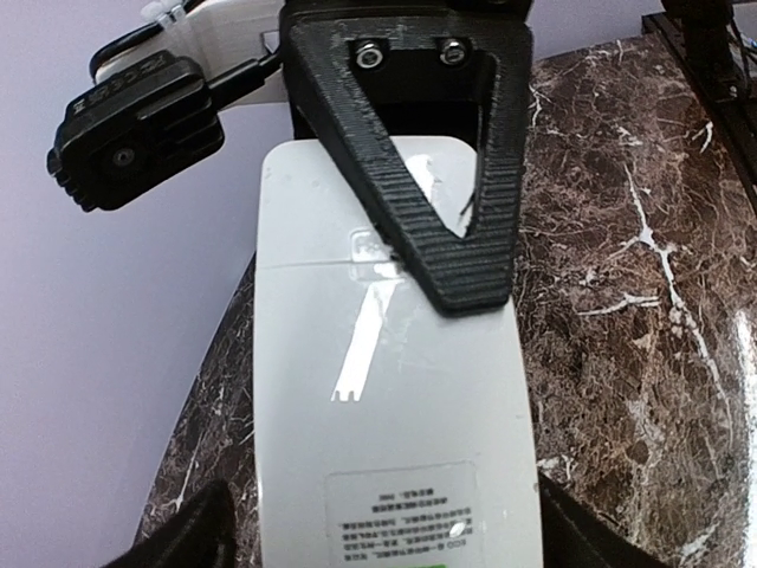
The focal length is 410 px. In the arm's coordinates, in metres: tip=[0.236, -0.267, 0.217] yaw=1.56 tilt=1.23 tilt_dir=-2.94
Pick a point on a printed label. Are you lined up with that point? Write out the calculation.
Printed label: at (400, 517)
Spot straight below the gripper: (378, 500)
Error right in the image ≈ 0.018 m
Error up in the image ≈ -0.010 m
Image right, in the arm's axes = (cos(yaw), sin(yaw)) = (cos(1.56), sin(1.56)) = (0.011, 1.000)
Image up, in the arm's axes = (-sin(yaw), cos(yaw)) = (-1.000, 0.011)
Move = error right × image right + error up × image up = 0.018 × (0.011, 1.000) + (-0.010) × (-1.000, 0.011) = (0.010, 0.018) m
New position = tip + move = (0.236, -0.267) + (0.010, 0.018) = (0.246, -0.249) m
Length of the move = √(0.010² + 0.018²) = 0.021 m
Lined up (within 0.02 m)? 0.021 ≥ 0.02, so no
